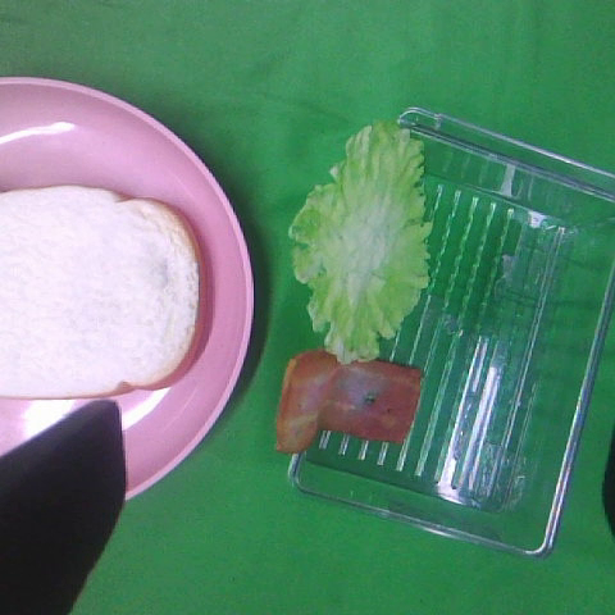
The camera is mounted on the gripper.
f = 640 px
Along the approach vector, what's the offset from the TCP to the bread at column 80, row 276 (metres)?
Something like 0.185 m.
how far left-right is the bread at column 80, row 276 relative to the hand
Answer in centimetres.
That's 13.2 cm to the left.
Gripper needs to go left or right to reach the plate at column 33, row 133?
Left, judging by the image.
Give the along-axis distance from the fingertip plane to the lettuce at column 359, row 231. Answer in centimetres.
18.1 cm more.
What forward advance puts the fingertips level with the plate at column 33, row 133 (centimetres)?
It's 23.0 cm.
